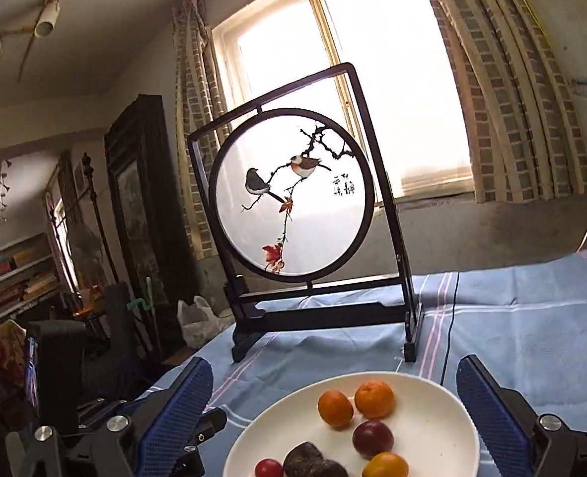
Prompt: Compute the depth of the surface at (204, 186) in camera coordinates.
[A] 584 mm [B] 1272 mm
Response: [A]

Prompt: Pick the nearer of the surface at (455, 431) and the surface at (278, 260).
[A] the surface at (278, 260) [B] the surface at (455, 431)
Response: [B]

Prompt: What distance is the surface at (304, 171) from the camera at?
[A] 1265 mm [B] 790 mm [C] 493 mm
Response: [C]

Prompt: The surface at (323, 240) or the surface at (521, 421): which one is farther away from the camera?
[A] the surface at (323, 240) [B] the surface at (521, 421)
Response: [A]

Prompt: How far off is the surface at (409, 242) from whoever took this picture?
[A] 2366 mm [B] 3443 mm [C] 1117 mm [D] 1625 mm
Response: [C]

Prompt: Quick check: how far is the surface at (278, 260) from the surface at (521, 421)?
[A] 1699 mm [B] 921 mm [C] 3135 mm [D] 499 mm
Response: [D]

